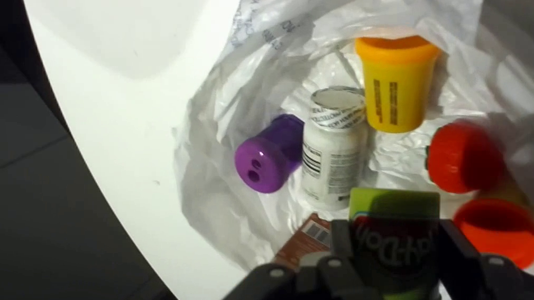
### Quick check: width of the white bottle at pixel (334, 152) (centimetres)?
4.5cm

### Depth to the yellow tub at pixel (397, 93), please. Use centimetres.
22.4cm

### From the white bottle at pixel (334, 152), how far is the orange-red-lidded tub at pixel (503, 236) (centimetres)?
11.8cm

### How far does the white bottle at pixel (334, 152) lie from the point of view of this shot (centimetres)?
26.7cm

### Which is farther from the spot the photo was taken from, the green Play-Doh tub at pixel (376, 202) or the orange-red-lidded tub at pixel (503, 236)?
The orange-red-lidded tub

